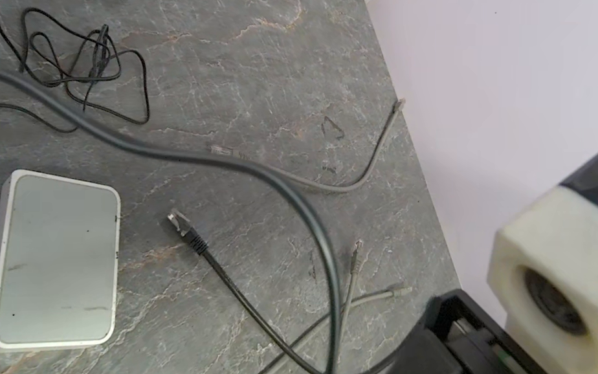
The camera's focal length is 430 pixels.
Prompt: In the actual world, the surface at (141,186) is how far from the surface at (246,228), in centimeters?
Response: roughly 11.0 centimeters

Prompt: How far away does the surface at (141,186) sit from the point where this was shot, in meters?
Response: 0.373 meters, roughly.

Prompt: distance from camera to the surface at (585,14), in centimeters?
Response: The surface at (585,14) sits about 65.6 centimeters away.

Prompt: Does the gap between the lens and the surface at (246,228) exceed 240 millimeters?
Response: yes

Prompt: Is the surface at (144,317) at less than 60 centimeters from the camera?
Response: yes

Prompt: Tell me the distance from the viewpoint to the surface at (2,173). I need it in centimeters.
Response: Somewhere near 30.4 centimeters.

